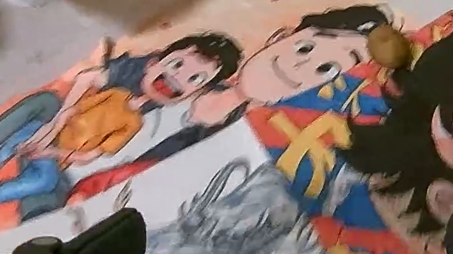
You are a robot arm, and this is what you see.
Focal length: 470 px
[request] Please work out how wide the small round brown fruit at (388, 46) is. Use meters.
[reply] about 0.030 meters
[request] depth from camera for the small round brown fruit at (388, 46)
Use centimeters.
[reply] about 27.4 centimeters
